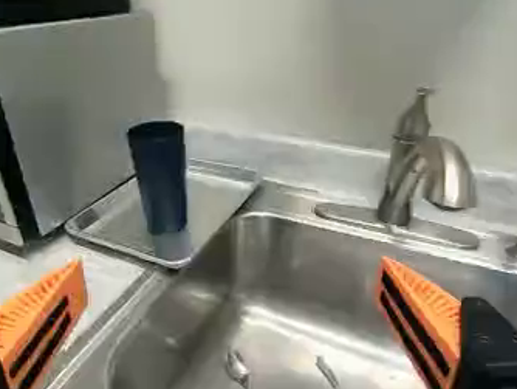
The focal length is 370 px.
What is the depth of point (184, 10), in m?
0.724
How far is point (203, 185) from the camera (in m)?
0.750
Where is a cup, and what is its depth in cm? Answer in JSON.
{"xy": [157, 144], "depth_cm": 52.3}
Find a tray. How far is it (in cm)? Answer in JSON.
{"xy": [219, 188], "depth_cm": 73.3}
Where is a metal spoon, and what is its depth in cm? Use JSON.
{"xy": [239, 374], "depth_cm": 60.5}
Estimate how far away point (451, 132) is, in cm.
62.1
